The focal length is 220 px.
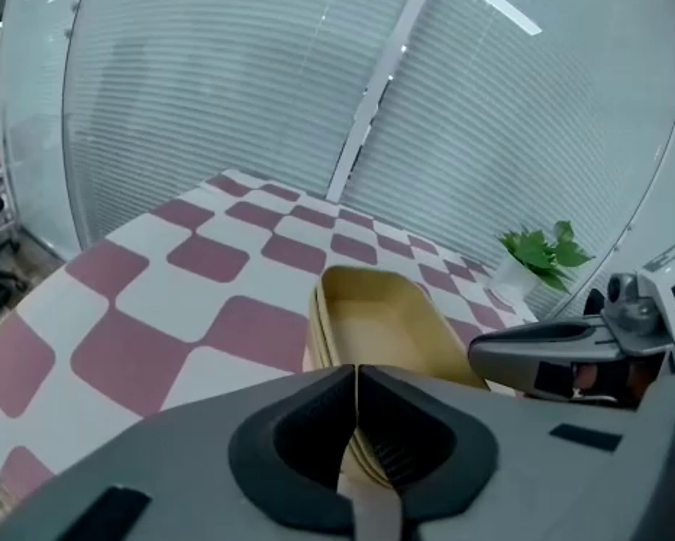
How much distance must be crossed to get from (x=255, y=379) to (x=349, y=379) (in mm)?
89

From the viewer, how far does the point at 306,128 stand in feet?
1.436

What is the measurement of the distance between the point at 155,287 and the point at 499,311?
534 millimetres

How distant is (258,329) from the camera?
188 mm

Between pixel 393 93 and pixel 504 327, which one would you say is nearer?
pixel 504 327

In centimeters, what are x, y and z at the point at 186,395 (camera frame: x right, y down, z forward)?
(-10.4, 8.6, 12.4)

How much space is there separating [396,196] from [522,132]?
380mm

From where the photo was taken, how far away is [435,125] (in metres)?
0.413

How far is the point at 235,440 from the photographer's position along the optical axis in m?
0.050

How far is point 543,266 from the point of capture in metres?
0.286

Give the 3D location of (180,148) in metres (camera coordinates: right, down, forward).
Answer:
(-0.421, -0.313, 0.465)

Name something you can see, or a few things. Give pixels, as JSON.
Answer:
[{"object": "container", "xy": [384, 324]}]

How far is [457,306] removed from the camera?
0.330m

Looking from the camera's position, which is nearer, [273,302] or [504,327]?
[273,302]

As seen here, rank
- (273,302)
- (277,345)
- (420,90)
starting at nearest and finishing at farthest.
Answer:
(277,345) → (273,302) → (420,90)

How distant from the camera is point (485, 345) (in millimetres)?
131

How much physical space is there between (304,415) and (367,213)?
0.505 m

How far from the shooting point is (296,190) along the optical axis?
486 millimetres
